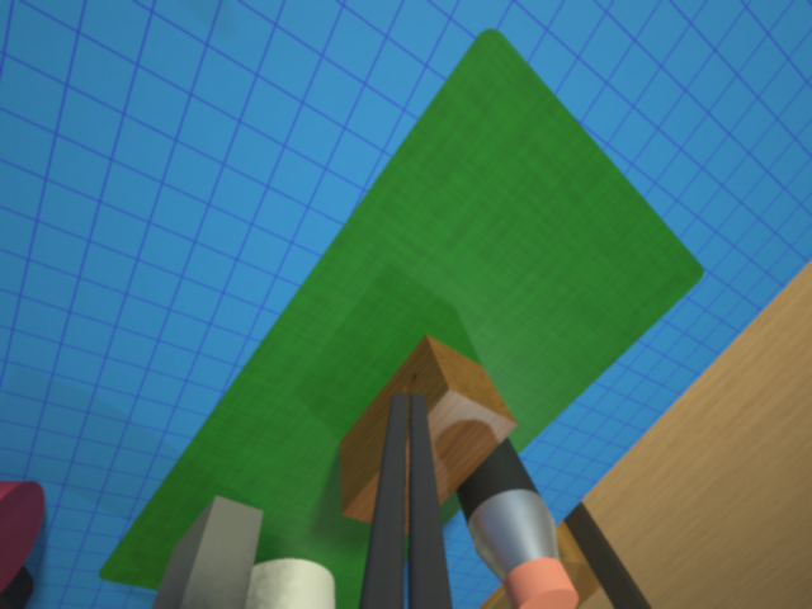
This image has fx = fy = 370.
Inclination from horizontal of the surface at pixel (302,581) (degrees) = 89
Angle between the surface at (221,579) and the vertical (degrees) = 0
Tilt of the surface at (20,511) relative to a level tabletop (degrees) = 90
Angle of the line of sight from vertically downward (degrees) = 27
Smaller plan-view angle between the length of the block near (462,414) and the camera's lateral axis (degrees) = 54
